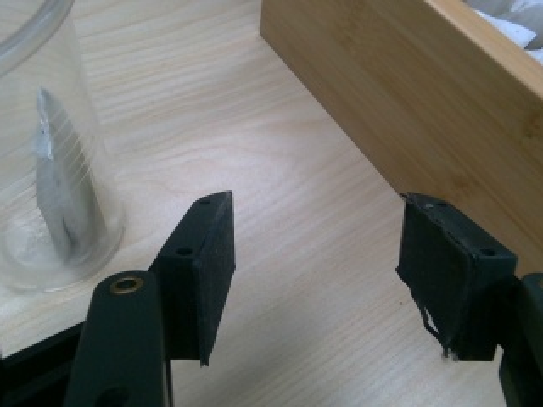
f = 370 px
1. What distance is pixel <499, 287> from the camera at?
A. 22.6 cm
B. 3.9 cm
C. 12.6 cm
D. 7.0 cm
D
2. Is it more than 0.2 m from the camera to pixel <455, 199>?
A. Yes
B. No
B
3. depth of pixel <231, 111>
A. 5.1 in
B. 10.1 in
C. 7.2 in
C
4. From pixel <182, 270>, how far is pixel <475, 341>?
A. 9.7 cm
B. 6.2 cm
B
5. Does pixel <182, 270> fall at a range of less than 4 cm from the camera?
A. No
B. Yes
A
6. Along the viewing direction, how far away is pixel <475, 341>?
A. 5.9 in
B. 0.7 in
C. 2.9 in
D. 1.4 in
C
